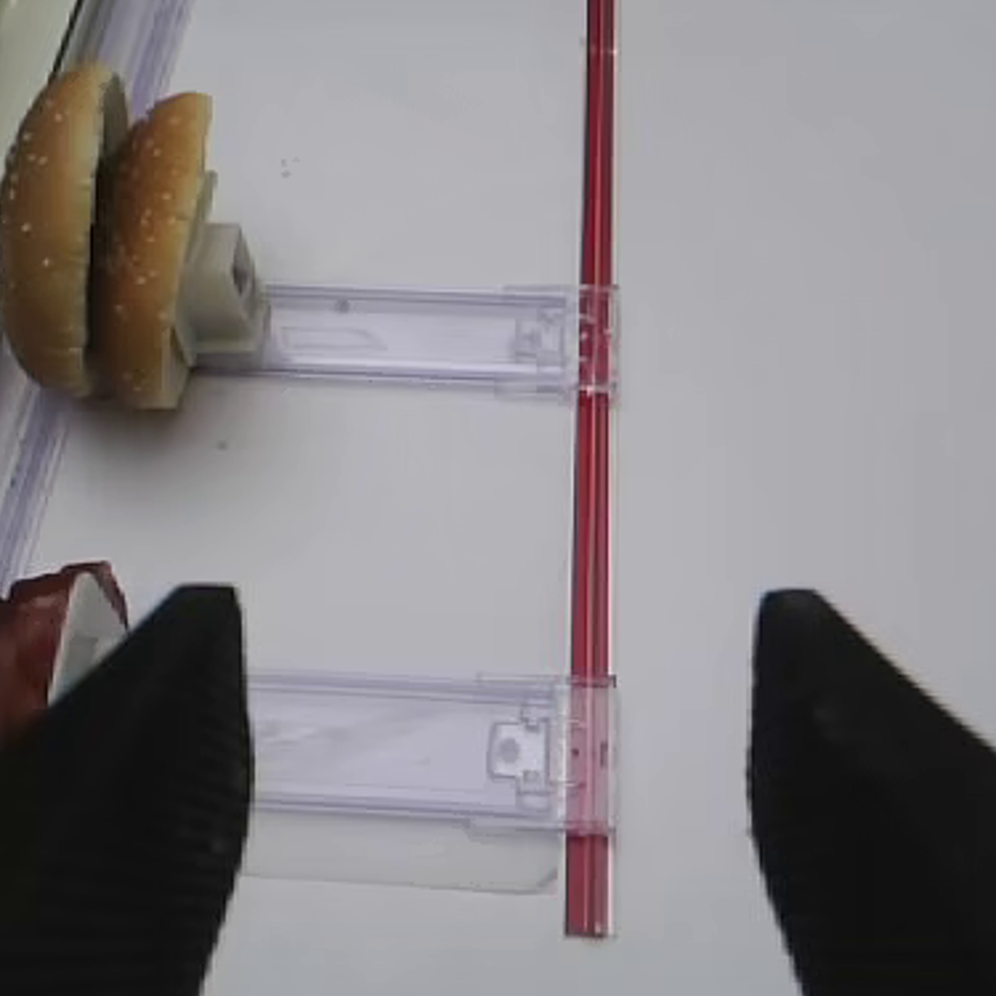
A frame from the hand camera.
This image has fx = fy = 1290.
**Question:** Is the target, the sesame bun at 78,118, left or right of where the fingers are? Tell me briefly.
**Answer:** Left, judging by the image.

